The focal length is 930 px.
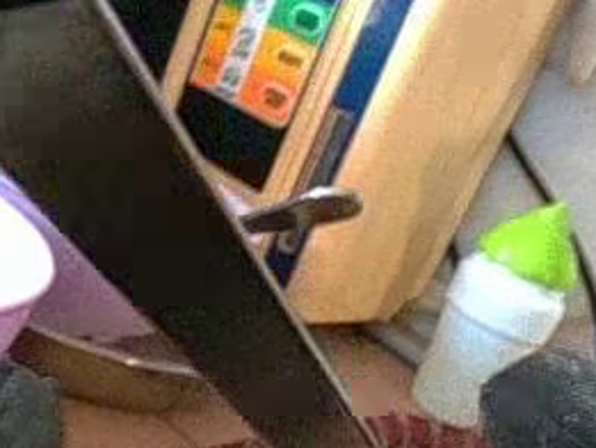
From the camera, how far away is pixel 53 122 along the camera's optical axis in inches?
2.66

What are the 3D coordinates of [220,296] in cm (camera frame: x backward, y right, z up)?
(-8.7, -0.8, -0.7)

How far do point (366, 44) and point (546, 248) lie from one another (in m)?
0.126

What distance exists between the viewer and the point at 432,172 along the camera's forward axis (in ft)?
1.535

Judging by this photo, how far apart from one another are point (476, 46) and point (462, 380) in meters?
0.158

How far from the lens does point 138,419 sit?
331 mm

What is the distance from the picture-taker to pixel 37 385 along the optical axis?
90 mm

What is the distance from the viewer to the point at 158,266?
8.2 cm

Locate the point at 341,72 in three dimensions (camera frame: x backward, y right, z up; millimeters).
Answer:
(-430, 18, 67)

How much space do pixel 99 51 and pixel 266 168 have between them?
1.262 ft

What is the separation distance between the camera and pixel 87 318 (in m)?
0.334

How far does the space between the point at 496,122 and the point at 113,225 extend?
445 mm

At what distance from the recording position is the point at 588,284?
513 millimetres

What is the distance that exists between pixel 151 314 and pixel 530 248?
377 millimetres

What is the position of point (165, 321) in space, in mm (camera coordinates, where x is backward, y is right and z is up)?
(-88, -13, -9)

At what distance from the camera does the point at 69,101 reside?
0.219ft

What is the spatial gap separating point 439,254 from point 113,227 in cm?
48.0

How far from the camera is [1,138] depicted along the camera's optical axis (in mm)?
67
